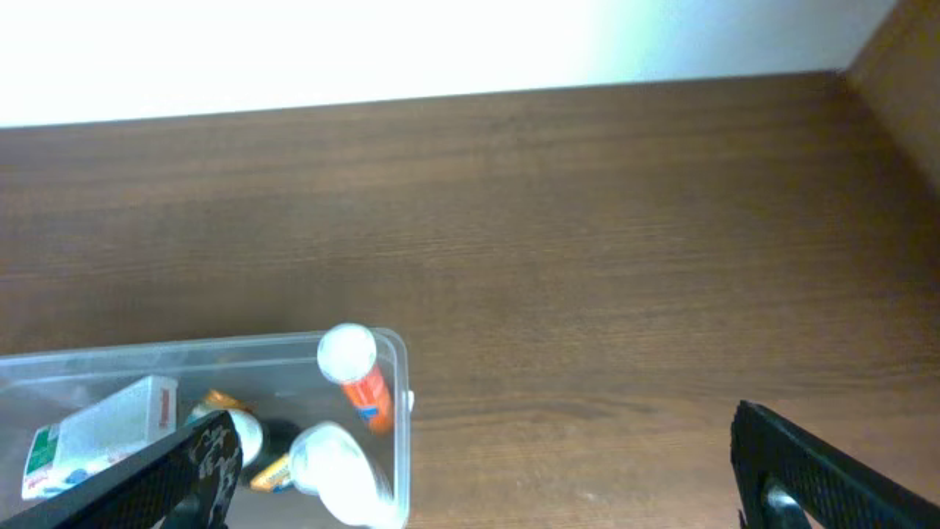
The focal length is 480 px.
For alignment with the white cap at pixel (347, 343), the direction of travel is left.
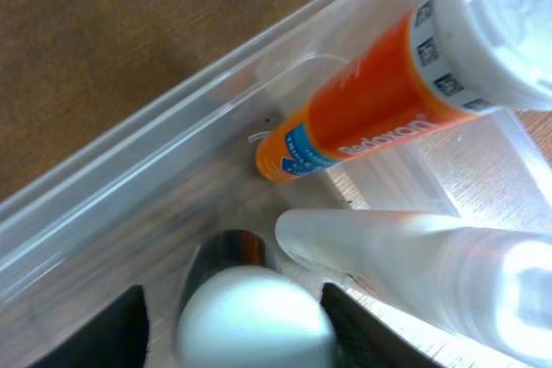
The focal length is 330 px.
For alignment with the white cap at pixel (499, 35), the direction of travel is right.
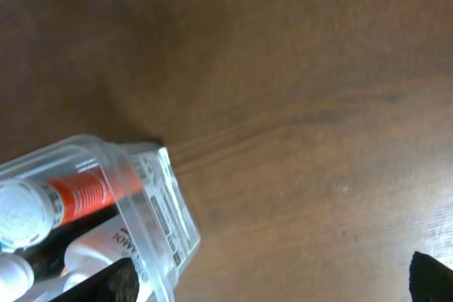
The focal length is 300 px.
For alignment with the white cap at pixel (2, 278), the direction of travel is left.
